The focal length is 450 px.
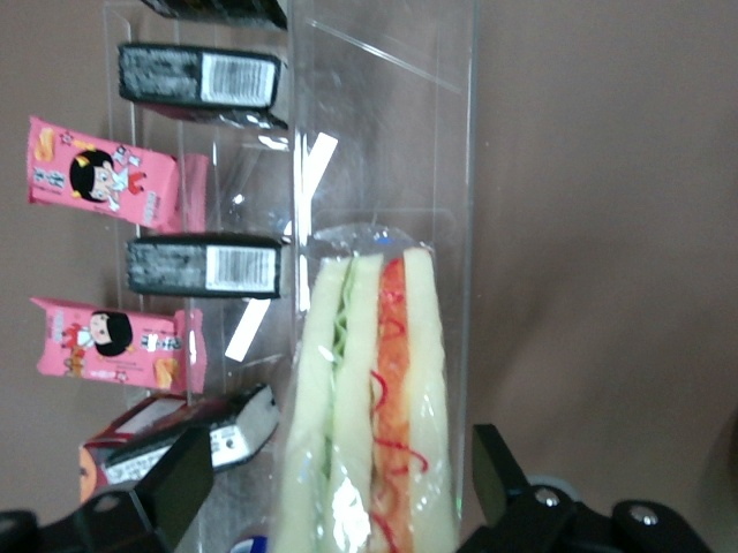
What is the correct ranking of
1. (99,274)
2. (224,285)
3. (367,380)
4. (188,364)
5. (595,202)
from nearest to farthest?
1. (367,380)
2. (224,285)
3. (188,364)
4. (595,202)
5. (99,274)

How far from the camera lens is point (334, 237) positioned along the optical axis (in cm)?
19.6

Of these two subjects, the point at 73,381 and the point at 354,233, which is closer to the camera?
the point at 354,233

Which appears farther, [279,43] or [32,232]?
[32,232]

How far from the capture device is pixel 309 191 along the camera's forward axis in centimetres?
20.8

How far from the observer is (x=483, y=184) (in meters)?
0.33

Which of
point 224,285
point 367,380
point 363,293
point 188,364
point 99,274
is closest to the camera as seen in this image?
point 367,380

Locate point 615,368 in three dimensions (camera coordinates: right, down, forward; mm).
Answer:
(186, 70, 340)

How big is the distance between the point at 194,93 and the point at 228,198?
139 millimetres

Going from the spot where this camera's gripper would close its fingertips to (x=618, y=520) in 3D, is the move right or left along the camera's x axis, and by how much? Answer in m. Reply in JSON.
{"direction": "right", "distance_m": 0.060}

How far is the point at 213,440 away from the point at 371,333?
11.0cm

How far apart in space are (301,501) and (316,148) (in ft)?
0.87

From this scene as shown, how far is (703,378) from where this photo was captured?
13.23 inches

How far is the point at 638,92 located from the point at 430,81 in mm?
150

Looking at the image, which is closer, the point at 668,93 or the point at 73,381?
the point at 668,93

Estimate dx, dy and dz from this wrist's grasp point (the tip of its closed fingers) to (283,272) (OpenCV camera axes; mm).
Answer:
(-32, -56, 51)

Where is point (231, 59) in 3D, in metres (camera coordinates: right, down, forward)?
(-0.063, -0.096, 0.195)

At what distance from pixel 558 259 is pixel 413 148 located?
0.14 metres

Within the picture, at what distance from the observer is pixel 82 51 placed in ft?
1.13

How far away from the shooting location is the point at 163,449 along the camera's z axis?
21.8 centimetres

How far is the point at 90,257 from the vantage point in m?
0.36

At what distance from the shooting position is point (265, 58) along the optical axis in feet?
0.64

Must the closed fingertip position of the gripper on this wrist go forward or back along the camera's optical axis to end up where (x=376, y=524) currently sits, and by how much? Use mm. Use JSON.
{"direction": "back", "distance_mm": 32}

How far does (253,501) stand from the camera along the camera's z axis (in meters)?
0.33

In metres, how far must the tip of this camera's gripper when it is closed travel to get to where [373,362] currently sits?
0.03

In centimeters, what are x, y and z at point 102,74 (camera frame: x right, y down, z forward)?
(-21.3, -15.9, 34.4)

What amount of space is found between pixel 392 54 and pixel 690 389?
0.34 metres
